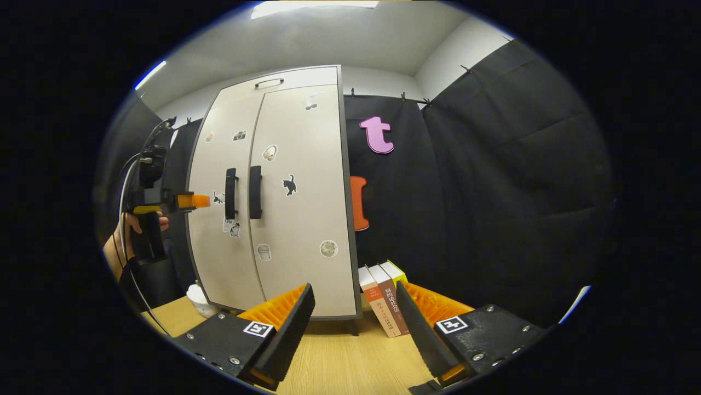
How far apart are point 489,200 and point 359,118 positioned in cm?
90.2

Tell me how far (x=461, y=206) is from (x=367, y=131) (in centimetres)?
72.5

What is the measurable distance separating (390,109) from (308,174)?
0.953 m

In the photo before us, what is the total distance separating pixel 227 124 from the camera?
1.429 feet

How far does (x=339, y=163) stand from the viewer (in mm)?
432

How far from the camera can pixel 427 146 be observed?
98.4cm

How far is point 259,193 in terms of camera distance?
1.245 feet

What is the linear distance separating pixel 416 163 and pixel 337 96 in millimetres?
668

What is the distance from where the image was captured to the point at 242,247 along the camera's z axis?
393 mm

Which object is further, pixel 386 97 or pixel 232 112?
pixel 386 97

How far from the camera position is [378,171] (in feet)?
3.082

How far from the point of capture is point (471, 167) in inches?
29.39

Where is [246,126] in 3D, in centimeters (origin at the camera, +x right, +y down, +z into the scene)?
(-33.4, -27.2, 43.5)

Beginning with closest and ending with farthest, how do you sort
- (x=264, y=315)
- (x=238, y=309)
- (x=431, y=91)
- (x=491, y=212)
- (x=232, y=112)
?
(x=264, y=315)
(x=238, y=309)
(x=232, y=112)
(x=491, y=212)
(x=431, y=91)

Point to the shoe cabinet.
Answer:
[274,197]

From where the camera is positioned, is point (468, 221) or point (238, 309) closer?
point (238, 309)

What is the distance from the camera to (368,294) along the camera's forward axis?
0.382 meters

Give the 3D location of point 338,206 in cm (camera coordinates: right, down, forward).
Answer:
(-3.2, 1.3, 42.0)
